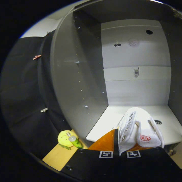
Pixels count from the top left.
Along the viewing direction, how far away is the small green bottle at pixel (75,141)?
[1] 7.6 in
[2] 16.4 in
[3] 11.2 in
[2] 16.4 in
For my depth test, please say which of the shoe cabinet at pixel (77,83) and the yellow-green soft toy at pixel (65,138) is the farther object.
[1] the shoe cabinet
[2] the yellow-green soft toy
[2] the yellow-green soft toy
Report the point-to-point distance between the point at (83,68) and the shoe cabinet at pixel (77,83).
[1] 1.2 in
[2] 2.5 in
[2] 2.5 in
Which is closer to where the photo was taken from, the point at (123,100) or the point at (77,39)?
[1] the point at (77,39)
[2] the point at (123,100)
[1] the point at (77,39)
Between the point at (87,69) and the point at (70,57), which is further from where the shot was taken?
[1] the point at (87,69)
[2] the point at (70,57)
[1] the point at (87,69)
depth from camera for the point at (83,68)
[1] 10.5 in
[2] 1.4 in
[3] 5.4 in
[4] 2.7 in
[1] 10.5 in
